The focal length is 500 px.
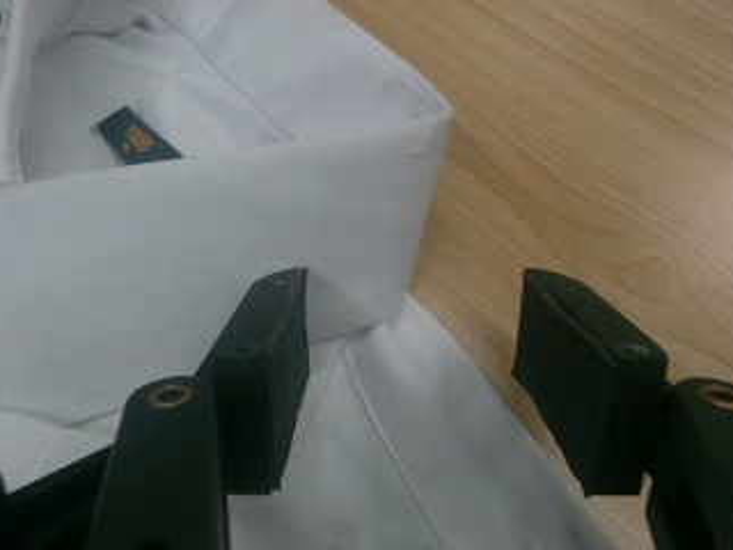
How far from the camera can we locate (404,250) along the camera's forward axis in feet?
0.329

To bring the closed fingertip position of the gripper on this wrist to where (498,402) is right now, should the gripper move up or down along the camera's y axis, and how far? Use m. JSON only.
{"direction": "down", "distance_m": 0.022}

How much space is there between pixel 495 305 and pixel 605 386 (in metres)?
0.055

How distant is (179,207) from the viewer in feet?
0.288

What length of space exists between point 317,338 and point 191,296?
24mm

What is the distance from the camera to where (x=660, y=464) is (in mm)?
67

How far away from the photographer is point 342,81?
4.95 inches

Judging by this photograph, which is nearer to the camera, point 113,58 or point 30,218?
point 30,218

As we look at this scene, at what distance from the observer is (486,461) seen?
10.5 cm

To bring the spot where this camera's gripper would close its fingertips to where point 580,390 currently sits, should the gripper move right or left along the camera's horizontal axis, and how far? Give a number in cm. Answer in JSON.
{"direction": "right", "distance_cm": 2.2}

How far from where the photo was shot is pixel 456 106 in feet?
0.507

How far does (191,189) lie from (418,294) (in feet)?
0.196

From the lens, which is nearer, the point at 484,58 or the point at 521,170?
the point at 521,170

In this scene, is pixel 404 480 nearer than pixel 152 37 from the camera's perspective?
Yes

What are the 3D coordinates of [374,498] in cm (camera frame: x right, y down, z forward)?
(0.2, 4.6, 10.2)

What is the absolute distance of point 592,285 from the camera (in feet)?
0.408

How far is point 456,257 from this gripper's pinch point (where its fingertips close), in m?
0.024

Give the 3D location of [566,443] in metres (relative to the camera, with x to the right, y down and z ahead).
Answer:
(0.031, 0.026, 0.077)

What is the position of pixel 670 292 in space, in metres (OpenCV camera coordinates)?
(0.076, 0.004, 0.123)

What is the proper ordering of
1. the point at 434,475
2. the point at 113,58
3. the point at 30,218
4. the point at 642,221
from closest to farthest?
1. the point at 30,218
2. the point at 434,475
3. the point at 642,221
4. the point at 113,58

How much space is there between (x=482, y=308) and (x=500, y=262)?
0.014 meters

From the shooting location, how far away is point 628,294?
12.3 centimetres

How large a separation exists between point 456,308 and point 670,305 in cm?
5.3

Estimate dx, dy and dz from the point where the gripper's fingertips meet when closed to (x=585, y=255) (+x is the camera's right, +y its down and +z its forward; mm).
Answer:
(47, -12, 16)

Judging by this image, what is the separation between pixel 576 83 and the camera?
0.160 metres

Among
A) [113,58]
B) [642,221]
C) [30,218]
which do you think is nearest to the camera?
[30,218]

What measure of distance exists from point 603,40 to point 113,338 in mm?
177
